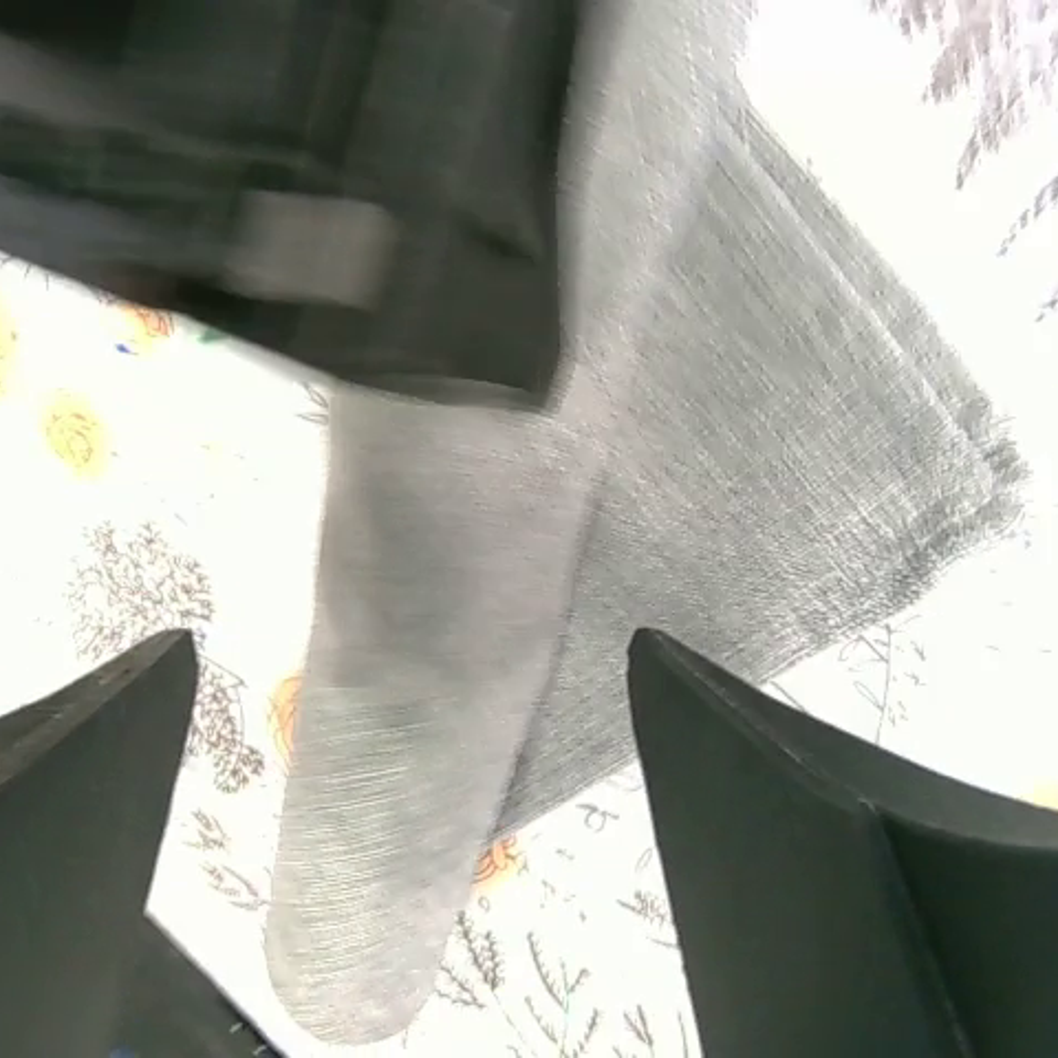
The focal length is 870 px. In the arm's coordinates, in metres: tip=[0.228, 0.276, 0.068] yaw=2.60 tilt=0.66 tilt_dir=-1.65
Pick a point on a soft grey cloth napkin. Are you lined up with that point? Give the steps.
Soft grey cloth napkin: at (765, 452)
Going straight down, the gripper lands at: (482, 566)
Error right in the image ≈ 0.055 m
Error up in the image ≈ 0.029 m
Image right, in the arm's axes = (cos(yaw), sin(yaw)) = (cos(2.60), sin(2.60)) = (-0.857, 0.516)
Image up, in the arm's axes = (-sin(yaw), cos(yaw)) = (-0.516, -0.857)
Move = error right * image right + error up * image up = 0.055 * (-0.857, 0.516) + 0.029 * (-0.516, -0.857) = (-0.062, 0.004) m
Goal = tip + move = (0.228, 0.276) + (-0.062, 0.004) = (0.166, 0.280) m
Distance to move = sqrt((-0.062)^2 + 0.004^2) = 0.062 m
Lined up (within 0.02 m)? 0.062 >= 0.02, so no
